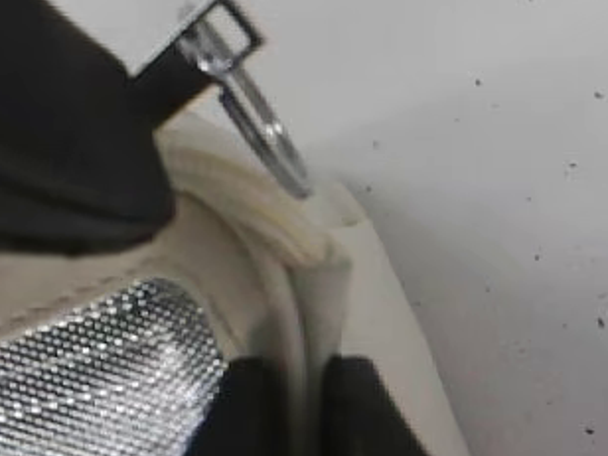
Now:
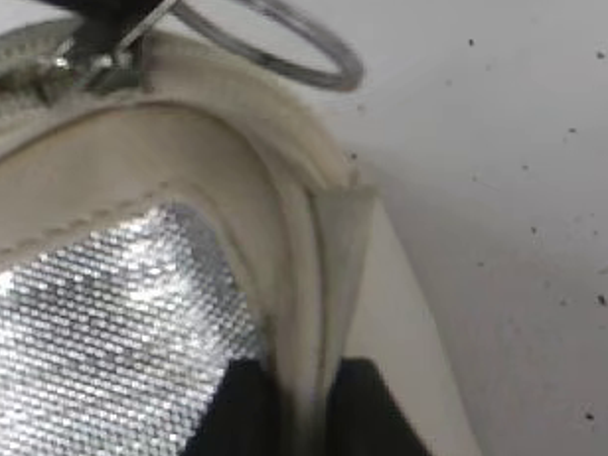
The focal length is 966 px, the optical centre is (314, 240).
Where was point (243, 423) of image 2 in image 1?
on the gripper
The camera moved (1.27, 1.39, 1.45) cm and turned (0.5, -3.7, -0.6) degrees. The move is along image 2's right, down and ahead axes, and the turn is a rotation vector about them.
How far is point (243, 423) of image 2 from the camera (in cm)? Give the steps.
Same point in image 1: it moves with the camera, so can't triangulate
Depth by eye ≈ 9.9 cm
